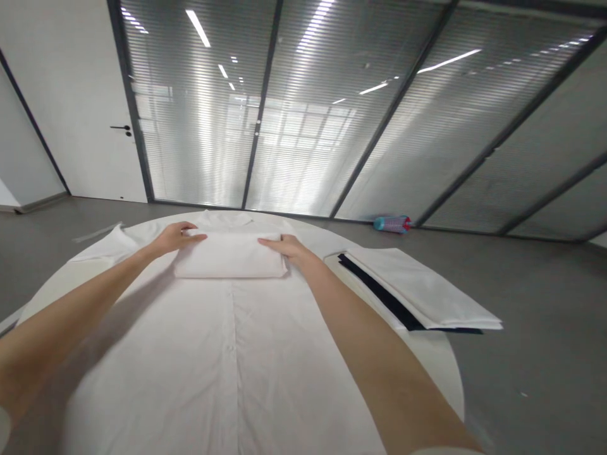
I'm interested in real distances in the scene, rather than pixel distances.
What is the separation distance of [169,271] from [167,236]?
0.109m

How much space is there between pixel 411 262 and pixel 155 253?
0.565 meters

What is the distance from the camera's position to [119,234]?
447mm

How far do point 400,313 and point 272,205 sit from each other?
3165 millimetres

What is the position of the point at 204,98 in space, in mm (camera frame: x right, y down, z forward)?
(-1461, -2592, 2742)

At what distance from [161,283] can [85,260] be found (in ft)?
0.711

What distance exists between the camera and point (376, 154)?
2.629 meters

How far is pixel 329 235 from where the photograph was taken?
71.2 centimetres

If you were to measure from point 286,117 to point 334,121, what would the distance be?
1701 millimetres

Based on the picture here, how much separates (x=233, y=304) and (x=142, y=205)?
2.342 m

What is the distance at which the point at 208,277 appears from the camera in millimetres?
402

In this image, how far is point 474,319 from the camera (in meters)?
0.428

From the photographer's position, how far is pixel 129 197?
6.011ft

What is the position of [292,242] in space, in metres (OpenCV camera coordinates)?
(-0.026, 0.043, 0.456)

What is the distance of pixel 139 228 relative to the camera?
49.2 centimetres

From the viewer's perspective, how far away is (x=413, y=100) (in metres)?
2.801

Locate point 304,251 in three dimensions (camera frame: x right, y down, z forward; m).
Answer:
(0.000, 0.065, 0.419)

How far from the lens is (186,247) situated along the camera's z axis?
1.305ft
